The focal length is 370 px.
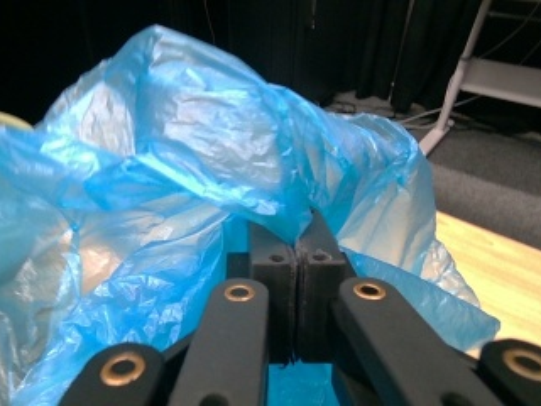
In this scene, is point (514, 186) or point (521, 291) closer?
point (521, 291)

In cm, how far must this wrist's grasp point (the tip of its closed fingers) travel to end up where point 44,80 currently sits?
151.1

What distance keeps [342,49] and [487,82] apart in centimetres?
72.6

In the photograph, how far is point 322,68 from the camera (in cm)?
190.5

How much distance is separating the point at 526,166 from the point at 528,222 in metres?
0.42

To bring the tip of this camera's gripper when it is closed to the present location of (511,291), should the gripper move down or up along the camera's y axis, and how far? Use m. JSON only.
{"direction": "down", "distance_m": 0.084}

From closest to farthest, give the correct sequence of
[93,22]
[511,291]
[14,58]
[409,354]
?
[409,354]
[511,291]
[14,58]
[93,22]

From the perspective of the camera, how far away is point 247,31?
157.0 cm

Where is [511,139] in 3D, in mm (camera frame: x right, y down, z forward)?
(1222, -323, 1936)

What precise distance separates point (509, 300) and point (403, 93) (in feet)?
6.24

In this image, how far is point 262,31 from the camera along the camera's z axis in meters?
1.57

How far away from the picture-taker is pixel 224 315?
2.57 inches

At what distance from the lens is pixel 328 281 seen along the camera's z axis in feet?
0.27

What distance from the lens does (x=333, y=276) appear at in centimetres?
8.2

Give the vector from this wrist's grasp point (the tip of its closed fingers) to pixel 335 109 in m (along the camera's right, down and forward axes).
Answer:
(0.364, -0.540, 2.000)

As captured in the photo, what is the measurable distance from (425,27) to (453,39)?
0.15 metres

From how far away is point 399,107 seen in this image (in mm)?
2117

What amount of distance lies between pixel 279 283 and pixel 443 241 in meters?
0.41

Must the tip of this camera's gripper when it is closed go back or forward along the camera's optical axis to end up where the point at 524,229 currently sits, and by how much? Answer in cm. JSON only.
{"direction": "forward", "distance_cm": 132.5}

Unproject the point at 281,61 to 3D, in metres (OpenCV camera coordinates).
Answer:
(0.047, -0.633, 1.650)

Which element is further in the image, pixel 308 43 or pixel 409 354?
pixel 308 43

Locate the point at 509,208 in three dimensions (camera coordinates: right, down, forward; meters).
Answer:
(0.955, 0.024, 1.524)

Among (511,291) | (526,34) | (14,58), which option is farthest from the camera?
(526,34)

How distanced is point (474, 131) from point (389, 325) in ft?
7.32

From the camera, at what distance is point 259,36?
5.192 ft

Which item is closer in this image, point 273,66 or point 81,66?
point 81,66

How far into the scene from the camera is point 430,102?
2063mm
